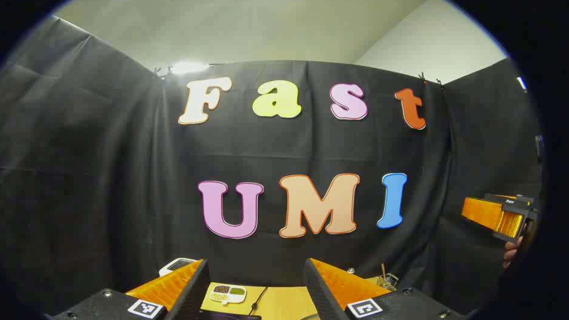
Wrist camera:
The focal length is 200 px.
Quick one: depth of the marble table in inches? Not in this picture.
